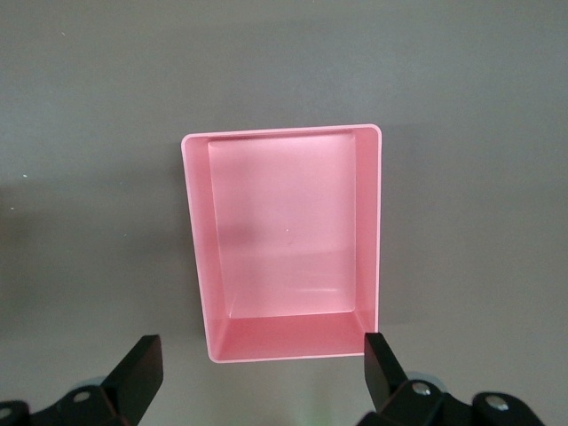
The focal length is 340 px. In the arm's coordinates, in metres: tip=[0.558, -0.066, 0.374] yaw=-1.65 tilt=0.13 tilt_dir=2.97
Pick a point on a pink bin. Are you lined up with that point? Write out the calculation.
Pink bin: pixel (285, 200)
Where the gripper would land: (279, 193)
Offset right in the picture ≈ 0.009 m
Offset up in the picture ≈ -0.010 m
Picture right, in the arm's axes = (cos(yaw), sin(yaw)) = (cos(-1.65), sin(-1.65)) = (-0.079, -0.997)
Picture up, in the arm's axes = (-sin(yaw), cos(yaw)) = (0.997, -0.079)
Move = offset right × picture right + offset up × picture up = 0.009 × (-0.079, -0.997) + (-0.010) × (0.997, -0.079) = (-0.011, -0.008) m
Goal = tip + move = (0.558, -0.066) + (-0.011, -0.008) = (0.547, -0.074) m
Length of the move = √((-0.011)² + (-0.008)²) = 0.014 m
Lined up (within 0.02 m)? 0.014 < 0.02, so yes
